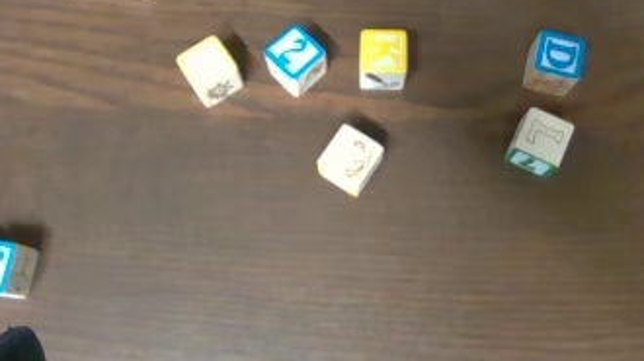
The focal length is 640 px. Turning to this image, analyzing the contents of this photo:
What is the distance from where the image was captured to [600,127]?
419 millimetres

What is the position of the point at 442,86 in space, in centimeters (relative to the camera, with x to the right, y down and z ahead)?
(8.3, -6.5, 43.0)

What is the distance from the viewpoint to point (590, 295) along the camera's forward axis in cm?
39.2

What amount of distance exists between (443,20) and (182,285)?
0.828 feet

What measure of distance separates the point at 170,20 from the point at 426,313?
0.872 ft

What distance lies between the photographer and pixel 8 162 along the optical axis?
0.427 m

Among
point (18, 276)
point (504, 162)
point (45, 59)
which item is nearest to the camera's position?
point (18, 276)

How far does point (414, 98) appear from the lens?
0.428 metres

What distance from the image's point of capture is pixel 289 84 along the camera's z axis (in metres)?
0.416

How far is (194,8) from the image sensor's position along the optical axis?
0.451m

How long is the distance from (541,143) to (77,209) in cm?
29.8

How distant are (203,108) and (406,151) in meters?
0.140

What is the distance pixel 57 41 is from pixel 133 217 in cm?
14.2

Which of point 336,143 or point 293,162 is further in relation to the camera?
point 293,162

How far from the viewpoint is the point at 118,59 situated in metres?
0.443

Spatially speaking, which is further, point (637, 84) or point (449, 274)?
point (637, 84)

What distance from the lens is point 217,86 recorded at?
411 mm

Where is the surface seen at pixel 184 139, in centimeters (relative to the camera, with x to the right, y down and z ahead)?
(-9.1, -2.8, 42.7)

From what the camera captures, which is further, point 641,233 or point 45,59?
point 45,59

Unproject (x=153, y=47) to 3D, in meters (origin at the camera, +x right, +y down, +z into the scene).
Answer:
(-0.118, -0.093, 0.444)

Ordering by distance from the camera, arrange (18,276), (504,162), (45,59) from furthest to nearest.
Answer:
(45,59), (504,162), (18,276)

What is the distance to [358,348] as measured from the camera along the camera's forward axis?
39.0 cm

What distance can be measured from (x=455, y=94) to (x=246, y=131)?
14.4 centimetres
